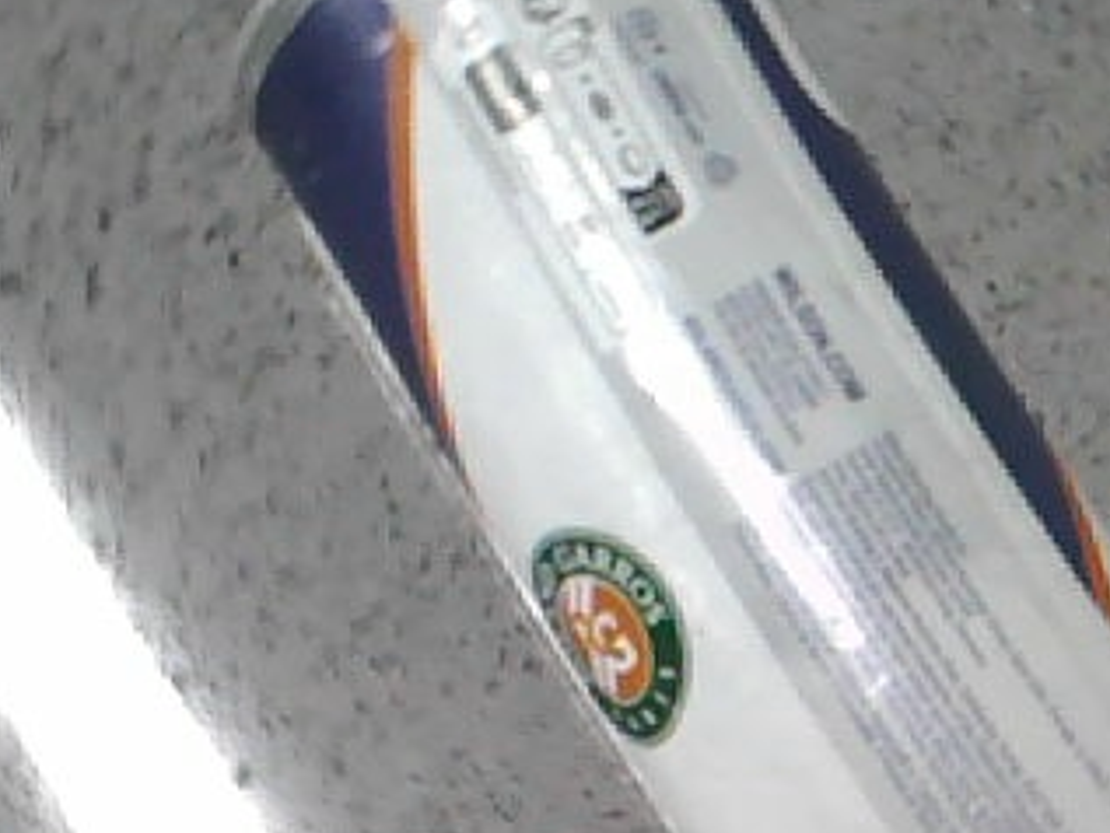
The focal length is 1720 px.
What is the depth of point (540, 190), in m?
0.211
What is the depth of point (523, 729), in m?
0.277
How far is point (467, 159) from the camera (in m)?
0.212
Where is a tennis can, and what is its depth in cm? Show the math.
Location: (901, 705)
Edge pixels: (618, 747), (1054, 461)
Apparent size = √((1054 − 618)² + (747 − 461)²) = 521 px
True size ≈ 6.8 cm
Depth = focal length × true size / apparent size = 1720 × 6.8 / 521 = 22.4 cm
